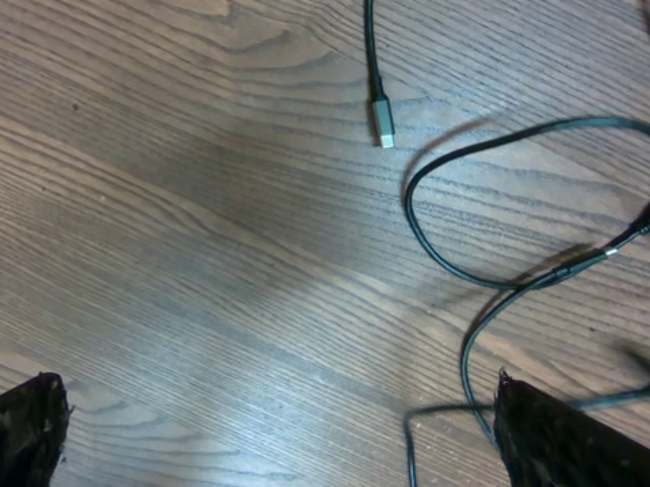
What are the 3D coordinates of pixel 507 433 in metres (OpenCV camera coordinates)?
(0.038, 0.039, 0.094)

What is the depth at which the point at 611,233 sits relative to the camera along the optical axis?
0.970ft

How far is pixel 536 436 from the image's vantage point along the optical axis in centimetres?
8.4

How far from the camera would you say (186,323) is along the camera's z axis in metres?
0.304

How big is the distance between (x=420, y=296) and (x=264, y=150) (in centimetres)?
14.2

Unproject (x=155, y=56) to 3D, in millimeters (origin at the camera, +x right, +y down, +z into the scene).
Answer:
(-106, -117, 266)

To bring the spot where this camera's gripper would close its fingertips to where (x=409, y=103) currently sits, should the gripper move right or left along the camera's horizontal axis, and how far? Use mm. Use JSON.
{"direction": "right", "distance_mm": 61}

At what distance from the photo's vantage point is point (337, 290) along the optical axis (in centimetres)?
30.0

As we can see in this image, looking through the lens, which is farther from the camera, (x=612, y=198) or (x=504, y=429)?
(x=612, y=198)

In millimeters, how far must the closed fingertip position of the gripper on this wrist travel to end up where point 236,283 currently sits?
210

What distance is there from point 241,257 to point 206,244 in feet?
0.083

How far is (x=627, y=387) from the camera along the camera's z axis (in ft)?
1.047

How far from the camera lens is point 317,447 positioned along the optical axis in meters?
0.326

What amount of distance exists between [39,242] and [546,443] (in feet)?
1.043

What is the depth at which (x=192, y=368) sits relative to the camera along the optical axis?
1.021ft

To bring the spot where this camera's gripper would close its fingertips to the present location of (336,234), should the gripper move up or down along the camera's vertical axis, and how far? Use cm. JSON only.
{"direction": "up", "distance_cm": 4.0}

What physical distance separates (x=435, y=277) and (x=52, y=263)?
0.867ft

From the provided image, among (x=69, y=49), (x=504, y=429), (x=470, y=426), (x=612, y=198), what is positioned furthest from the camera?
(x=470, y=426)

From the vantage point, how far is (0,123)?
0.272 meters

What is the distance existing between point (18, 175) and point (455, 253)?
0.297m

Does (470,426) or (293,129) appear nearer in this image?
(293,129)

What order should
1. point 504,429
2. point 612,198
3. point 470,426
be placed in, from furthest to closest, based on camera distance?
point 470,426, point 612,198, point 504,429

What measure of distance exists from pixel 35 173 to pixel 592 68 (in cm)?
35.7

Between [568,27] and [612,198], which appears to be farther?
[612,198]

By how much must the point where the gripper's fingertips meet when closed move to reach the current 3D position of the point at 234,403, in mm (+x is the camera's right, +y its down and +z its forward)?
(-57, 84, 223)

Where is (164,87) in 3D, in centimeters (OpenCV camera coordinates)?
(-10.2, -9.9, 27.0)

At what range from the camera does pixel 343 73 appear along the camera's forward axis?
271 mm
